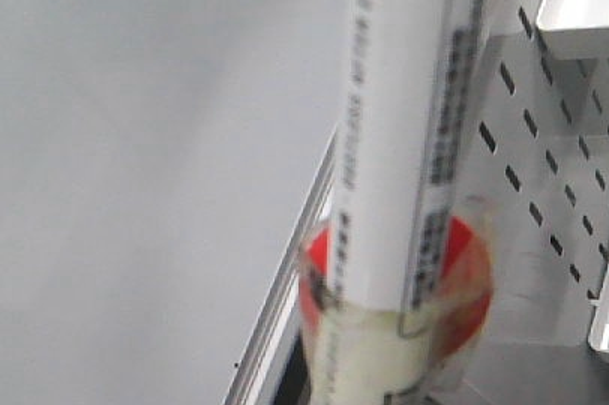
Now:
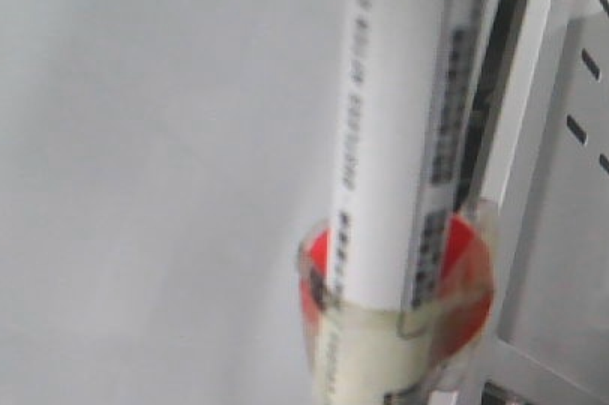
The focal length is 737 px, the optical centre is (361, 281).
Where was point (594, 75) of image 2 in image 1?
[509, 90]
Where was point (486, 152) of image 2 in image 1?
hidden
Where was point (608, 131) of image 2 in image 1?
[516, 145]
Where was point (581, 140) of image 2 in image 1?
[491, 148]
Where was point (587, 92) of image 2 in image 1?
[501, 104]
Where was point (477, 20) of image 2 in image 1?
on the gripper
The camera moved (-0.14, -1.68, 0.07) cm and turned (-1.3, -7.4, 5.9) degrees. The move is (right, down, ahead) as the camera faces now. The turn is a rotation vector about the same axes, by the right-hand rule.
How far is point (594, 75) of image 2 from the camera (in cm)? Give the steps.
Match in image 1: (509, 90)
Lens distortion: small
With the camera's turn undone = (509, 90) rotated by (1.3, 7.4, -5.9) degrees = (590, 45)
Shift in y = 45 - 75 = -30 px
Pixels from centre = 45 - 281 = -236 px
Depth = (focal length * move down - pixels from centre * move ahead) / shift = (737 * (-1.68) - (-236) * 0.07) / (-30) = (-1238.16 - (-16.52)) / (-30) = -1221.64 / (-30) = 40.7 cm
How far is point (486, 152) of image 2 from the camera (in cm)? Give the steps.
Match in image 1: hidden, so can't triangulate
Estimated depth: about 33.3 cm
